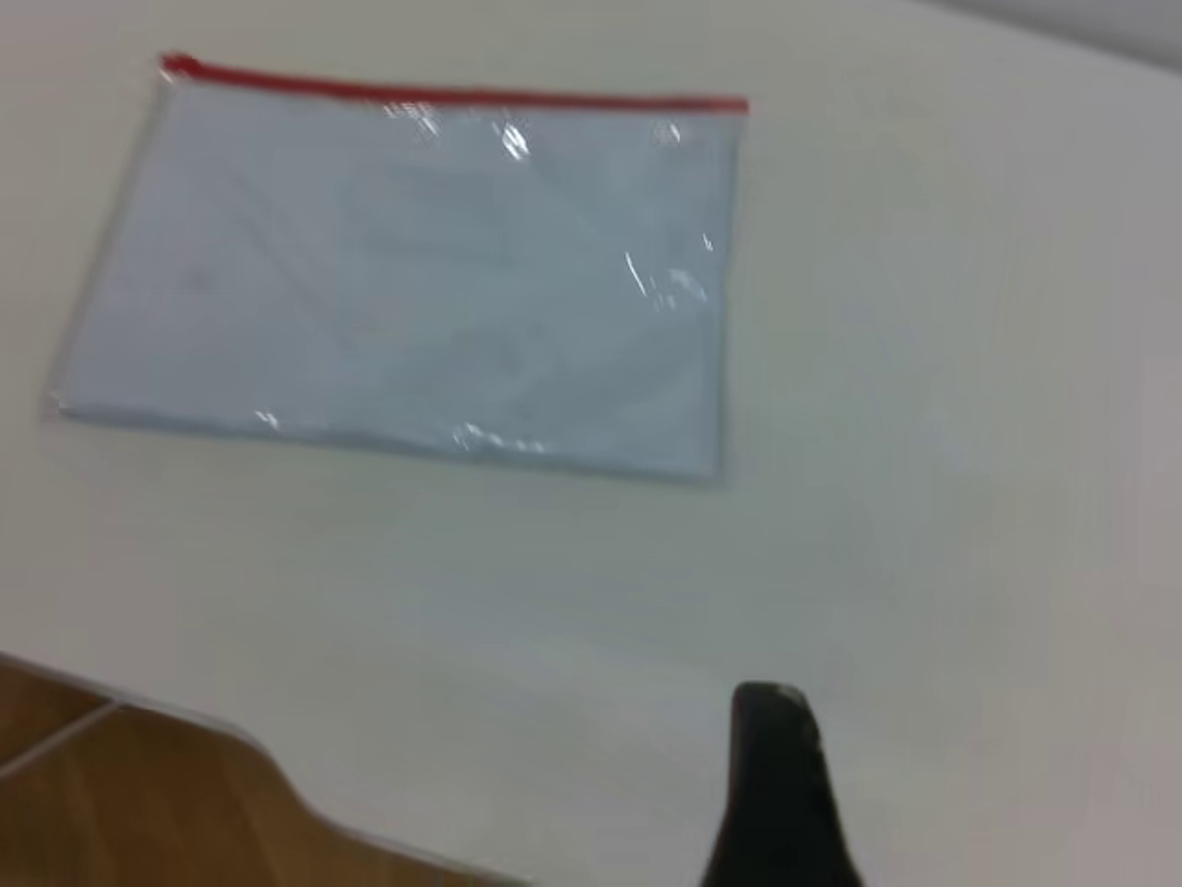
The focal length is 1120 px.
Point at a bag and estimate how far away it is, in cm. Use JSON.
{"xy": [407, 278], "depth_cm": 57.0}
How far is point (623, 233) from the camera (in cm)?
59.6
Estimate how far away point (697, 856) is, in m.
0.449
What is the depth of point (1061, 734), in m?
0.489
